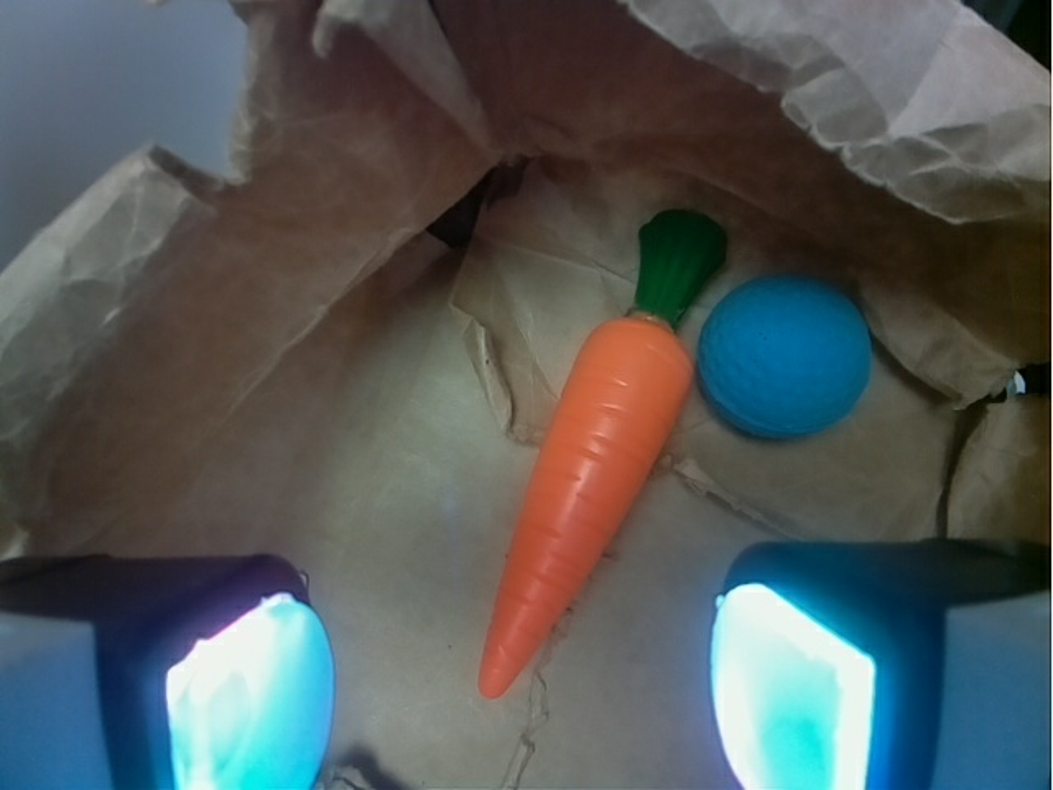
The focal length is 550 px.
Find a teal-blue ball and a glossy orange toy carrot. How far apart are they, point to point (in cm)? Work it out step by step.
Teal-blue ball: pixel (783, 344), depth ≈ 12.6 cm
Glossy orange toy carrot: pixel (630, 377), depth ≈ 13.1 cm
Difference in the image plane ≈ 3.6 cm
Depth difference = 13.1 − 12.6 = 0.5 cm
Distance = √(difference in the image plane² + depth difference²) = √(3.6² + 0.5²) = 3.6 cm
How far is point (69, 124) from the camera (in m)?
0.188
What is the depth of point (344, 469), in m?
0.152
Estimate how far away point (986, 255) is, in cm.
10.3
